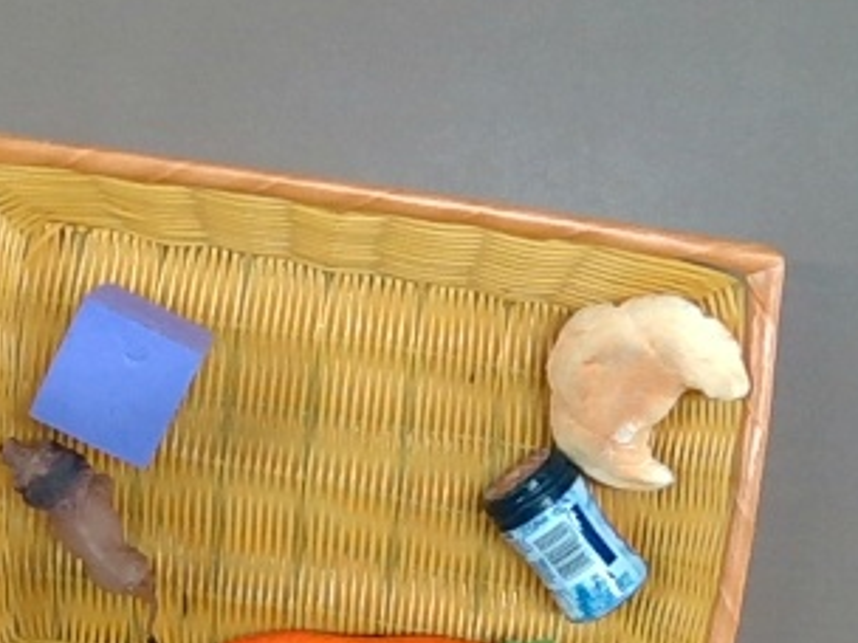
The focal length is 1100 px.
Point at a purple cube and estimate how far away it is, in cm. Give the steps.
Location: (131, 356)
Endpoints: (87, 441), (155, 305)
Apparent size = sqrt((155 - 87)^2 + (441 - 305)^2) = 152 px
Actual size: about 7.1 cm
Distance = focal length * actual size / apparent size = 1100 * 7.1 / 152 = 51.4 cm
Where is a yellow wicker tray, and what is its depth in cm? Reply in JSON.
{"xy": [382, 320], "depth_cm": 54.9}
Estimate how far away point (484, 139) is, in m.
0.540
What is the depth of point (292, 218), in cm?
49.8
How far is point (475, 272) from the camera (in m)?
0.528
